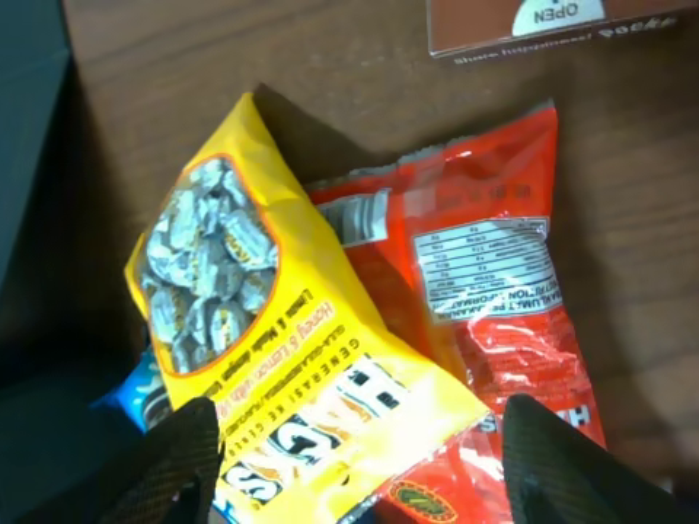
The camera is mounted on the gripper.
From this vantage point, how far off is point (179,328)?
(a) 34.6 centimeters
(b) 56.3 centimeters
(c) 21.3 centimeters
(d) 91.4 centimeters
c
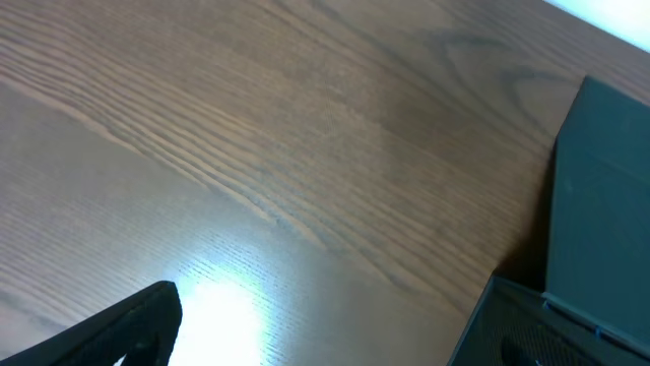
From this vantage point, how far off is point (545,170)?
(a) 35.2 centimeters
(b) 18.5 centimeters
a
